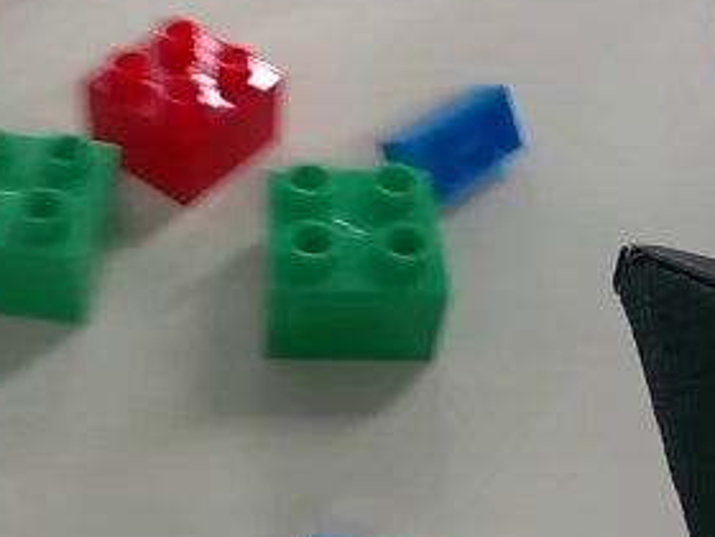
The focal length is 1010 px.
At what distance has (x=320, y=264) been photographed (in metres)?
0.18

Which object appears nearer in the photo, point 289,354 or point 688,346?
point 688,346

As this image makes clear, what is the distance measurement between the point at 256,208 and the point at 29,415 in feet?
0.22

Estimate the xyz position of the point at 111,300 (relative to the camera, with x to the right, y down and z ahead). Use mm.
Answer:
(-49, 6, 196)

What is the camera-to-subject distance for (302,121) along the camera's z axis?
235mm

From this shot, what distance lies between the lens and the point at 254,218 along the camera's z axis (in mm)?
215

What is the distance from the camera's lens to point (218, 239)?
0.689ft

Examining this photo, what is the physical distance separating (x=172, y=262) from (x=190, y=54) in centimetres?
4.8

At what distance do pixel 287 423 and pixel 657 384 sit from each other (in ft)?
0.29

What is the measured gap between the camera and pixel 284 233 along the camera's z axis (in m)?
0.19

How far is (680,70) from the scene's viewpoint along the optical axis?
10.09 inches

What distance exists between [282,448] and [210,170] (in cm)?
6.9

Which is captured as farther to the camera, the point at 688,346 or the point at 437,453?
the point at 437,453

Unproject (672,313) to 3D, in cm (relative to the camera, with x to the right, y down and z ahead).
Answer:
(2.9, 0.4, 9.8)

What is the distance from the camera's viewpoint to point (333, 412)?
0.18 m

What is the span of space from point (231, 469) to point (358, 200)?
0.06m

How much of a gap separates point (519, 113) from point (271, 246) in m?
0.09

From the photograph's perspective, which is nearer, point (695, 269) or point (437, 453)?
point (695, 269)

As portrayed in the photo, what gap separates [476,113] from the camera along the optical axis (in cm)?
22.1

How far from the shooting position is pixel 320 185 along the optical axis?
0.641 feet

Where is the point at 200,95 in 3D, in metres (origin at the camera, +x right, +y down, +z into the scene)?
(-0.034, -0.037, 0.213)
